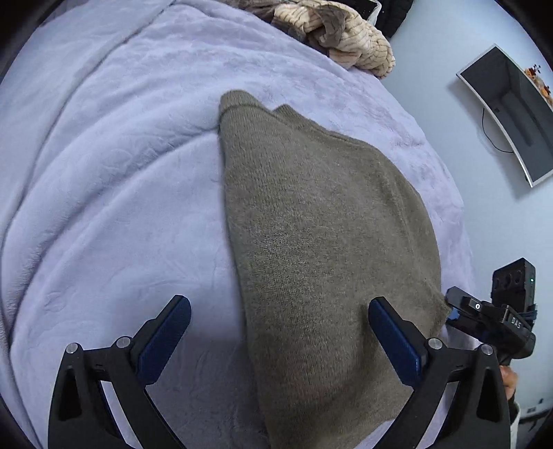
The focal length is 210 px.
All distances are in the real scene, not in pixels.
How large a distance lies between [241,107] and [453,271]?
0.360 meters

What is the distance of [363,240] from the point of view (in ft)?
0.461

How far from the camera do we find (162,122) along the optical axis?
0.136 metres

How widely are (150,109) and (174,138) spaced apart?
43mm

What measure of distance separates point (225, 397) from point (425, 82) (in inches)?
62.91

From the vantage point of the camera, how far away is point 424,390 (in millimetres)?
41

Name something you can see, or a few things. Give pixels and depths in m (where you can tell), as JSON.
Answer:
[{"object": "sweater", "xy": [321, 242], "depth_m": 0.121}, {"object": "monitor", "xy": [512, 114]}, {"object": "bare blanket", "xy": [104, 207], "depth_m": 0.106}]

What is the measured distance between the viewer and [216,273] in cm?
13.1

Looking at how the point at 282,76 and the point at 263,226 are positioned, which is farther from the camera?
the point at 282,76

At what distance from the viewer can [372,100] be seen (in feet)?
0.945

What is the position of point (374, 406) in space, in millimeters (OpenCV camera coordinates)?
(67, 118, 102)

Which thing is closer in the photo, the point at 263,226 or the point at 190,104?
the point at 263,226

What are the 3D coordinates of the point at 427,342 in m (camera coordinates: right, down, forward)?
(0.062, 0.044, 0.065)

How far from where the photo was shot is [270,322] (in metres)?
0.102

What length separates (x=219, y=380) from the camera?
0.100 meters

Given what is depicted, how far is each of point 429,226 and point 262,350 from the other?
21.7 cm

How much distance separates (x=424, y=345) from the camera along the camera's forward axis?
0.208 feet
